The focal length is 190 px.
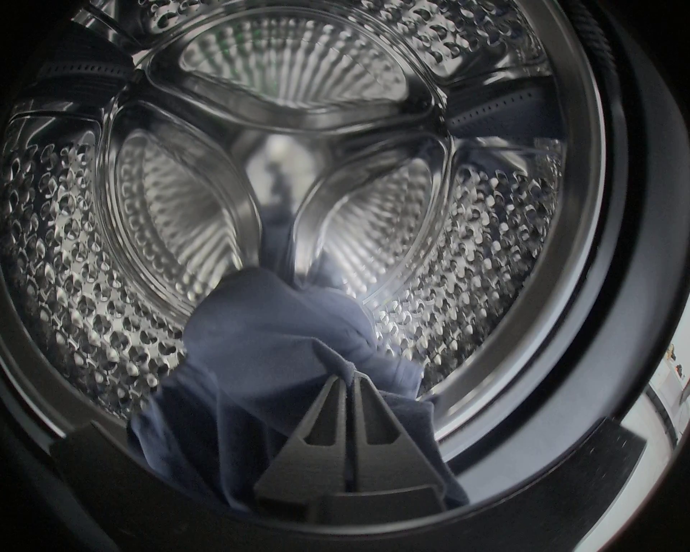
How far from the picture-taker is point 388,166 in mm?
219

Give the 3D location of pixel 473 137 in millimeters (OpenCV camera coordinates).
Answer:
(167, -178, 176)

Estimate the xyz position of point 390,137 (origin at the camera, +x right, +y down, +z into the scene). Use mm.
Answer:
(57, -173, 198)

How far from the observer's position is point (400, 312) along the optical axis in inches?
11.40

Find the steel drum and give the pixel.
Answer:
(288, 64)

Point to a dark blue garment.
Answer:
(266, 323)

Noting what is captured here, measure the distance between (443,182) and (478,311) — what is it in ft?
0.65

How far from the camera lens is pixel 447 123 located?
17.6cm

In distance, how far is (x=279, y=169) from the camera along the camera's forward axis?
18.5 cm

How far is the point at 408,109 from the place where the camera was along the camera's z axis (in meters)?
0.19

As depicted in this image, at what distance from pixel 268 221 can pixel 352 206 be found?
0.362 ft

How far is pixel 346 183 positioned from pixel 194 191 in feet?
0.60

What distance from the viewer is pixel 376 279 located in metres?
0.31

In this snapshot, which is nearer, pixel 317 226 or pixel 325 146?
pixel 325 146

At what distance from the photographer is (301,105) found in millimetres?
151

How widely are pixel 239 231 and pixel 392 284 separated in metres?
0.24

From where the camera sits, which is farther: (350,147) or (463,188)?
(463,188)

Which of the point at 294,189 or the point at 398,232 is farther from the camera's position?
the point at 398,232

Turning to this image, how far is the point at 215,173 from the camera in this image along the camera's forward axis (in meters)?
0.17
